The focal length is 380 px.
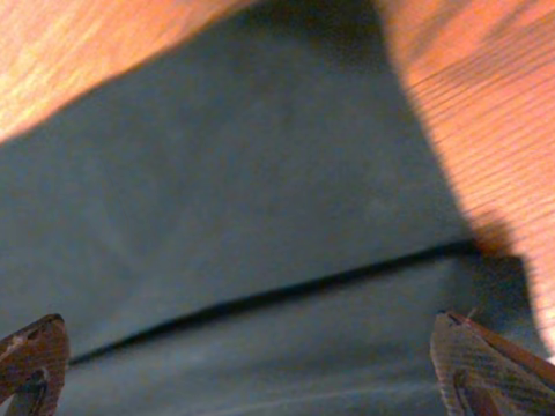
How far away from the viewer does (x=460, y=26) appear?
181mm

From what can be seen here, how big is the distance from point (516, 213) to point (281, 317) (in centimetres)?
13.7

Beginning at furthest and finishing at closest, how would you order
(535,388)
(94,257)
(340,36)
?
1. (94,257)
2. (340,36)
3. (535,388)

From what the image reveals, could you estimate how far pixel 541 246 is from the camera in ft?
0.652

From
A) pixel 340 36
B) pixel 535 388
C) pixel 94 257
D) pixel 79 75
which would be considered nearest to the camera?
pixel 535 388

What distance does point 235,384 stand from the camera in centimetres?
24.6

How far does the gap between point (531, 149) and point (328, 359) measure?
0.513 feet

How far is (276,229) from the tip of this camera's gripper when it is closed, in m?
0.126

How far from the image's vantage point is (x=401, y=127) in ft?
0.642

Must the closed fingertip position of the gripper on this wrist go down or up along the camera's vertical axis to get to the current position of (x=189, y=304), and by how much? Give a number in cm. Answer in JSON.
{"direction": "down", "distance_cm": 2.8}

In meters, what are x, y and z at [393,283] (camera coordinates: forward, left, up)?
(0.214, -0.064, -0.042)

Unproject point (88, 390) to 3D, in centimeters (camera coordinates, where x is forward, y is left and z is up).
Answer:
(26.9, 14.2, -13.7)

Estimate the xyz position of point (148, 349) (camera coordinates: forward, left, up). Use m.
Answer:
(0.252, 0.089, -0.098)

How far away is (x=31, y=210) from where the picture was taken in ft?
0.795

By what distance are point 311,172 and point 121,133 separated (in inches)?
4.57

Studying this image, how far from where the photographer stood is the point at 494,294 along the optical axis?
207 mm

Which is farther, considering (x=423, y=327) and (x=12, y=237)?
(x=12, y=237)

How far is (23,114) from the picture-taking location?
227 millimetres

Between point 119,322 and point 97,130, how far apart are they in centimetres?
13.1

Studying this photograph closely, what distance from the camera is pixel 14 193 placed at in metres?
0.241

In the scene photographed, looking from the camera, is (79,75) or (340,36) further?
(79,75)

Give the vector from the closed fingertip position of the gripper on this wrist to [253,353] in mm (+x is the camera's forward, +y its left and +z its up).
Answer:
(144, 7, -58)

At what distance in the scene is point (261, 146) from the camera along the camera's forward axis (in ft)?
0.684

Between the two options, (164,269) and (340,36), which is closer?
(340,36)

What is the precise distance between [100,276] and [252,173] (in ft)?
0.423

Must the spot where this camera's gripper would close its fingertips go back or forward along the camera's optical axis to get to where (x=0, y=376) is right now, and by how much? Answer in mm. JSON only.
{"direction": "back", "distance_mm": 28}

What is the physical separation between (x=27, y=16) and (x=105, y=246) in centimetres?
14.9
